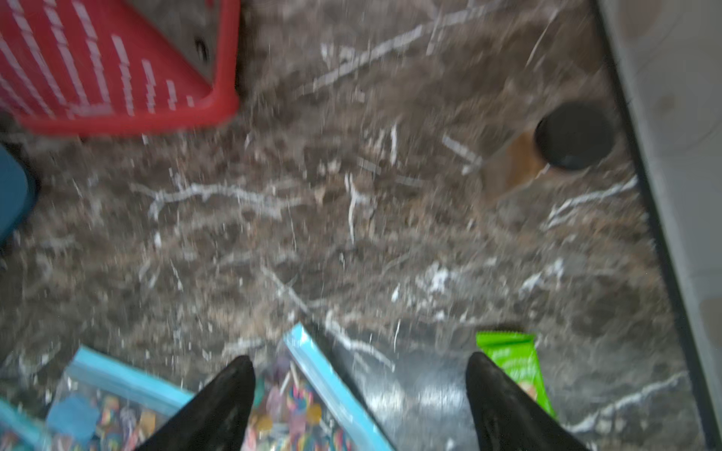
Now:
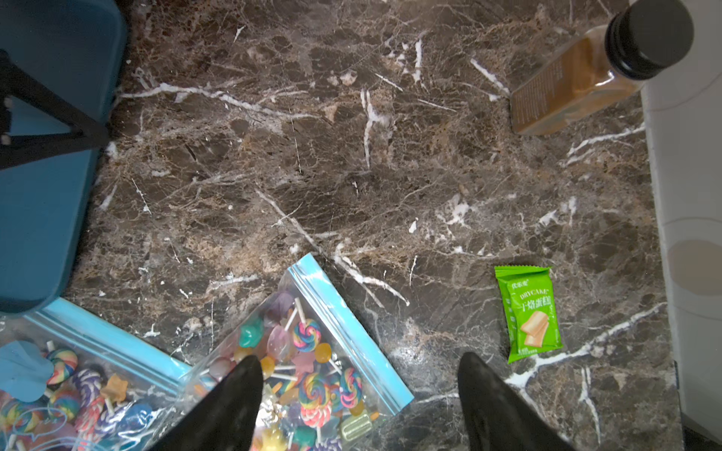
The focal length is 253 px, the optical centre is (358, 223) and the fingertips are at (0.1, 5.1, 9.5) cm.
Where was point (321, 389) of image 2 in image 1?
[312, 448]
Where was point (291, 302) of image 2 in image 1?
[287, 367]
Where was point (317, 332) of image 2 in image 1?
[309, 395]
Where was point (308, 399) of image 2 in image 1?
out of view
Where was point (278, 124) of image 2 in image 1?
[278, 209]
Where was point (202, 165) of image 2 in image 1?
[220, 248]
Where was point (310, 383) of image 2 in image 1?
[302, 443]
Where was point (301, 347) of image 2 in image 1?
[294, 408]
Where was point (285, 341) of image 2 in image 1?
[280, 402]
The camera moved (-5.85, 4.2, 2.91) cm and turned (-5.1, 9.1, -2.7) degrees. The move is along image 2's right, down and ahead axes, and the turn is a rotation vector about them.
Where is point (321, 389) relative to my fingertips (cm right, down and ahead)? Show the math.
Match in image 1: (312, 448)
Lens distortion: small
Corrected for the turn = (312, 448) rotated by (5.1, -9.1, 2.7) degrees = (264, 416)
Disparity in x = 264 − 321 = -57 px
Pixels from centre = 264 − 358 = -94 px
Depth = (focal length × move right − pixels from centre × move ahead) / disparity = (253 × (-5.85) − (-94) × 2.91) / (-57) = (-1480.05 − (-273.54)) / (-57) = -1206.51 / (-57) = 21.2 cm
Right of the camera ≈ -3.2 cm
Down from the camera ≈ 12.9 cm
From the fingertips = (right, down, depth) − fingertips = (-3.2, 12.9, 21.2) − (0.1, 5.1, 9.5) = (-3.3, 7.8, 11.7) cm
Between the fingers? no
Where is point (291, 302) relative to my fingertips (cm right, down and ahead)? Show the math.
Match in image 1: (287, 367)
Lens distortion: small
Corrected for the turn = (287, 367) rotated by (5.1, -9.1, 2.7) degrees = (239, 342)
Disparity in x = 239 − 291 = -52 px
Pixels from centre = 239 − 358 = -119 px
Depth = (focal length × move right − pixels from centre × move ahead) / disparity = (253 × (-5.85) − (-119) × 2.91) / (-52) = (-1480.05 − (-346.29)) / (-52) = -1133.76 / (-52) = 21.8 cm
Right of the camera ≈ -5.7 cm
Down from the camera ≈ 6.3 cm
From the fingertips = (right, down, depth) − fingertips = (-5.7, 6.3, 21.8) − (0.1, 5.1, 9.5) = (-5.8, 1.2, 12.3) cm
Between the fingers? no
